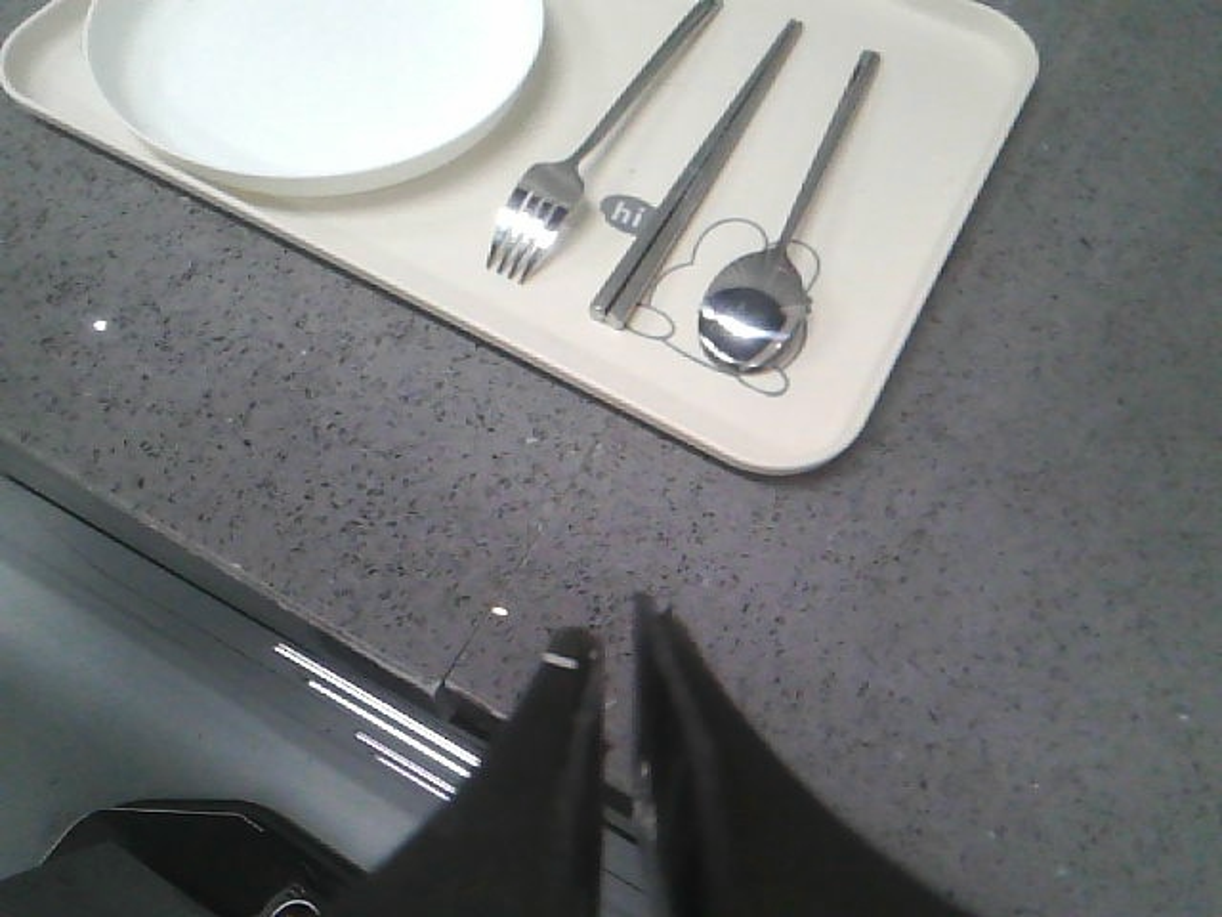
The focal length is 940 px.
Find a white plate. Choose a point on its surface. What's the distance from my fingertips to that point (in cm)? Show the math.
Where the fingertips would meet: pixel (629, 694), depth ≈ 11.7 cm
White plate: pixel (281, 96), depth ≈ 38.8 cm
Ahead = object depth - fingertip depth = 38.8 - 11.7 = 27.1 cm
Right of the fingertips ≈ -13.5 cm
Down from the fingertips ≈ -17.1 cm
Total distance = √(ahead² + right² + down²) = √(27.1² + (-13.5)² + (-17.1)²) = 34.8 cm
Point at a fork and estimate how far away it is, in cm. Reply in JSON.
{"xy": [548, 190], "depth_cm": 35.7}
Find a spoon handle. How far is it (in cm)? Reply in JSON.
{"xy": [863, 75], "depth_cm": 41.5}
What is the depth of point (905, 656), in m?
0.29
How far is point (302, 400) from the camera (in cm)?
32.7
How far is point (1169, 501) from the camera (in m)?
0.32
